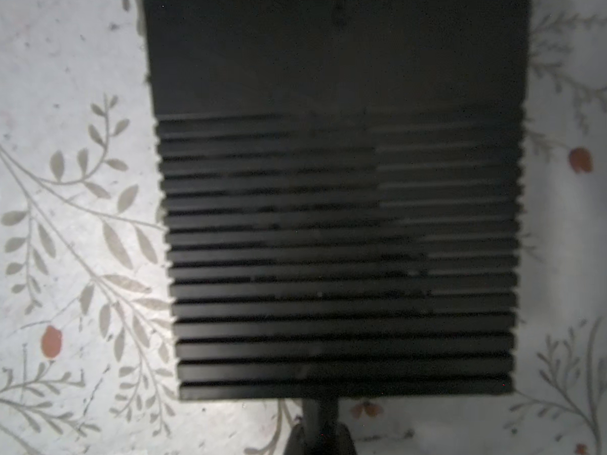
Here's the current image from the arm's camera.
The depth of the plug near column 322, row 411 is 0.08 m.
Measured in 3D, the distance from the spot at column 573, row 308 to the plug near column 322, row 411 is 0.07 m.
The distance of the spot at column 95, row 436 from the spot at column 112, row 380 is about 0.02 m.
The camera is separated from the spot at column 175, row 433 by 0.10 m.
